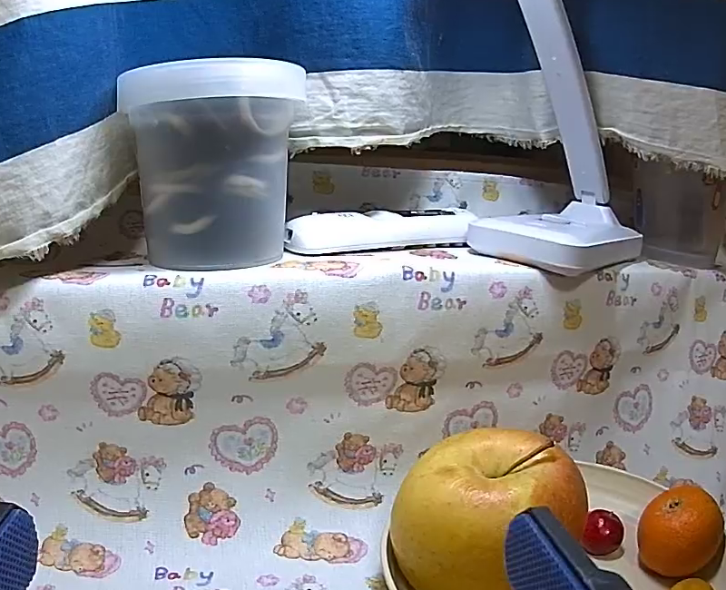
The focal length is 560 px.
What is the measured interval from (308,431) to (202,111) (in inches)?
6.72

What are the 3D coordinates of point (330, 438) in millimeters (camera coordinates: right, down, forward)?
(-16, 76, 290)

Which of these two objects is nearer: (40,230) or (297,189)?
(40,230)

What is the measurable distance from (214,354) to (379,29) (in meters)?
0.202

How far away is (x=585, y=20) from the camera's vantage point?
0.995 feet

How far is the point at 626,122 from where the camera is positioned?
1.072ft

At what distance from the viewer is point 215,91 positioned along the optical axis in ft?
0.796

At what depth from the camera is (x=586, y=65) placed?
0.319 metres

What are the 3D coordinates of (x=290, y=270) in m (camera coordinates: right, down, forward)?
(-0.036, -0.012, 0.275)

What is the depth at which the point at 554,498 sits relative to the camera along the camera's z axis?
0.199 meters

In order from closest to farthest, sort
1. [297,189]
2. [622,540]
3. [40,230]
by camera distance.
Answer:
[40,230] → [622,540] → [297,189]

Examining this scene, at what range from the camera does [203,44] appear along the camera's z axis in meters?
0.311

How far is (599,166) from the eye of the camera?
35.4 cm

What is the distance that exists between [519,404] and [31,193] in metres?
0.287

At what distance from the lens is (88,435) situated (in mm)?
252

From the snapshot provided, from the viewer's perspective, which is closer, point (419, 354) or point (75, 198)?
point (75, 198)

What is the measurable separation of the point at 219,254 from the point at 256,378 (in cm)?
6.5

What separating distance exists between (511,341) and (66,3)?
0.292m

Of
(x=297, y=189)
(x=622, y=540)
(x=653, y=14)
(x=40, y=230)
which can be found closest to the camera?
(x=40, y=230)

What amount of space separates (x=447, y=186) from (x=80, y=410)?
28.9 cm

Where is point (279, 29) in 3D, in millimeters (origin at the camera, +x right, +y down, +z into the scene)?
(-44, -160, 305)

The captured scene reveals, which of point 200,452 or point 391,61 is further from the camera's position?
point 391,61

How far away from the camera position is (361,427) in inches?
11.55
